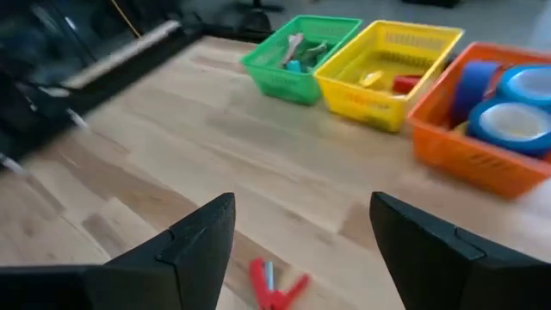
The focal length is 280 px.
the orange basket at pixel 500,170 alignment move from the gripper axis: 163 mm right, then 33 mm down
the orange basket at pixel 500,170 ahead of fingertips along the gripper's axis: 105 mm
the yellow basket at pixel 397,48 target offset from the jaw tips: 150 mm right, then 59 mm up, then 319 mm forward
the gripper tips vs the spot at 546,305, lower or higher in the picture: higher
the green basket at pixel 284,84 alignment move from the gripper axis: 7 mm left, then 13 mm up
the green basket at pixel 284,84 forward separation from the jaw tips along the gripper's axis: 286 mm
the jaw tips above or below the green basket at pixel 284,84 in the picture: below
